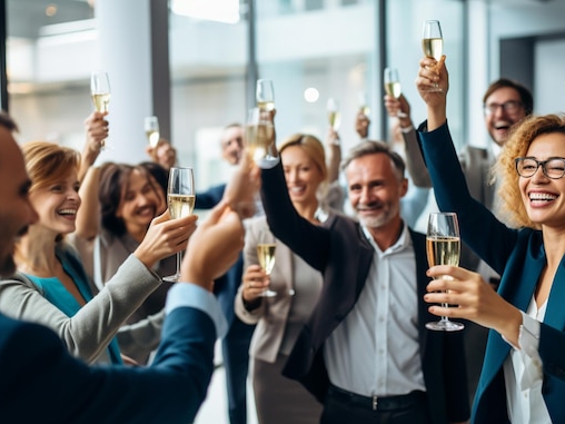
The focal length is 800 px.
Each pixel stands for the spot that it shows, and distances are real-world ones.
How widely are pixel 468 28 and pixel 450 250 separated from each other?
265 inches

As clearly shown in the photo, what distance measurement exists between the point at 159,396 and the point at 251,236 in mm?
2247

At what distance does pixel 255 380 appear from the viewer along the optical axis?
3.23 meters

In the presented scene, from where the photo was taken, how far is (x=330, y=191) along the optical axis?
4205 mm

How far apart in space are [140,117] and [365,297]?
239 cm

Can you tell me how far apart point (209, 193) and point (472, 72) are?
4.63 m

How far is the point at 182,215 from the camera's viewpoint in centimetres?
182

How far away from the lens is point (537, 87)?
26.2 feet

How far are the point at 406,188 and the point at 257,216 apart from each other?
93cm

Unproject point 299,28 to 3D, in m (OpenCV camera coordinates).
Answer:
(0.13, -1.43, 6.19)

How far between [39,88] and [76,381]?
378cm

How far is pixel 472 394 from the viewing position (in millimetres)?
3763

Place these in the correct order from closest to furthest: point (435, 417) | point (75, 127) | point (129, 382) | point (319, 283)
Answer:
1. point (129, 382)
2. point (435, 417)
3. point (319, 283)
4. point (75, 127)

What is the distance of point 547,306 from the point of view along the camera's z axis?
72.7 inches

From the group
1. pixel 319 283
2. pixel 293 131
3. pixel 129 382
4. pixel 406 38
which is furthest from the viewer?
pixel 406 38

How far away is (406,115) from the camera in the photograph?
3.13 meters

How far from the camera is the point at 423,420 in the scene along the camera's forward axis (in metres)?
2.46

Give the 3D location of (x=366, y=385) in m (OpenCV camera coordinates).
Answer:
(0.26, 0.54, 2.47)

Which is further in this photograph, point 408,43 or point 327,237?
point 408,43

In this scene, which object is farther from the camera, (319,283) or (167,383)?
(319,283)

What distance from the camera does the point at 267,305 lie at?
10.6ft

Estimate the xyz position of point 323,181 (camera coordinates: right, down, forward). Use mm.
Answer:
(186, -138, 3651)

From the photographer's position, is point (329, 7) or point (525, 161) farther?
point (329, 7)
